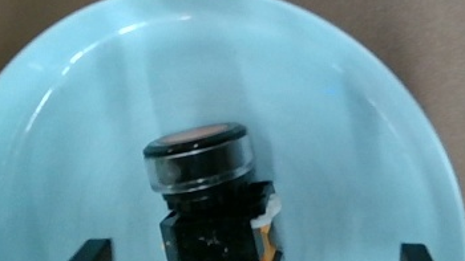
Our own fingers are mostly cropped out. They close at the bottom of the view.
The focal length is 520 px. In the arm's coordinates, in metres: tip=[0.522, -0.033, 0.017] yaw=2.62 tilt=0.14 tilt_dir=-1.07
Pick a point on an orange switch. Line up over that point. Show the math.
Orange switch: at (210, 235)
Spot straight below the gripper: (261, 257)
Error right in the picture ≈ -0.016 m
Error up in the picture ≈ 0.008 m
Picture right, in the arm's axes = (cos(yaw), sin(yaw)) = (cos(2.62), sin(2.62)) = (-0.867, 0.498)
Picture up, in the arm's axes = (-sin(yaw), cos(yaw)) = (-0.498, -0.867)
Move = error right × picture right + error up × picture up = -0.016 × (-0.867, 0.498) + 0.008 × (-0.498, -0.867) = (0.010, -0.015) m
Target = tip + move = (0.522, -0.033) + (0.010, -0.015) = (0.532, -0.048) m
Distance to move = √(0.010² + (-0.015)²) = 0.018 m
Lined up before moving (within 0.02 m)? 0.018 < 0.02, so yes
